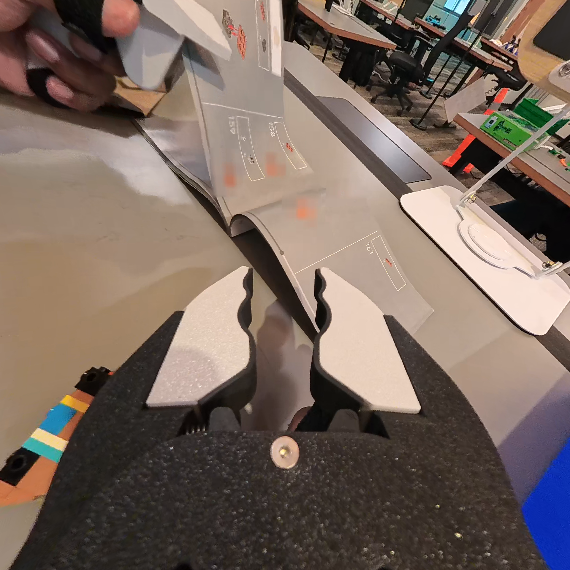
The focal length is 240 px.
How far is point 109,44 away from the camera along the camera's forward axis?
16.4 cm

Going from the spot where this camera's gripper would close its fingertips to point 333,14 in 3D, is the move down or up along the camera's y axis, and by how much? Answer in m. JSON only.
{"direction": "up", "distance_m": 2.114}

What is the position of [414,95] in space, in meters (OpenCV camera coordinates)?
(2.208, -3.228, 4.066)

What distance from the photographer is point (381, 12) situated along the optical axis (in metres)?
3.331

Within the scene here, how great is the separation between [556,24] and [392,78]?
4475mm

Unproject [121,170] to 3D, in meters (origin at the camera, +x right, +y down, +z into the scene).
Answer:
(-0.152, -0.106, 0.222)

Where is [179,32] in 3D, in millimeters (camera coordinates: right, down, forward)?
(-65, -156, 147)

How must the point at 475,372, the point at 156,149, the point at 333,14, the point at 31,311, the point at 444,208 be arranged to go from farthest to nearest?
the point at 333,14 > the point at 444,208 > the point at 156,149 > the point at 475,372 > the point at 31,311

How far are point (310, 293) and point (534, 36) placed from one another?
1.292 ft

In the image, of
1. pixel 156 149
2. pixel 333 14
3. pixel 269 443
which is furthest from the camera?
pixel 333 14

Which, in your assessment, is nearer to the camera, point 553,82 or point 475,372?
point 475,372

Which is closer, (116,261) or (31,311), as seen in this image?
(31,311)

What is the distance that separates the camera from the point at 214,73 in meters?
0.183

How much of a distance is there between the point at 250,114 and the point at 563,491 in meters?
0.369

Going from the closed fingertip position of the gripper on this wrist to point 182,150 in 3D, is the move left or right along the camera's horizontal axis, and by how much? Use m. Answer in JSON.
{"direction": "left", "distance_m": 0.108}

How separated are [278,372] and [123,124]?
0.303 m

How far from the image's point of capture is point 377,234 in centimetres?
23.6

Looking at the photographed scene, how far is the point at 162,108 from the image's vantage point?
0.292 m

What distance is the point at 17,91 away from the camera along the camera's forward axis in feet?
0.632

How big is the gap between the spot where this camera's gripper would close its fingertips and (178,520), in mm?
116

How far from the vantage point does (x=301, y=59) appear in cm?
54.9

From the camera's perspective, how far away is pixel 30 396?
0.123m

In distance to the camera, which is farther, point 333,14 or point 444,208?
point 333,14

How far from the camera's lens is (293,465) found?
0.159 ft

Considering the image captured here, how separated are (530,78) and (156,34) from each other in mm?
394

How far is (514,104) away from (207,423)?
650.5 centimetres

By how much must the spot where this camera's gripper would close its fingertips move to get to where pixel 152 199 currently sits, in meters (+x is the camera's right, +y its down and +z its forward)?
(-0.118, -0.068, 0.070)
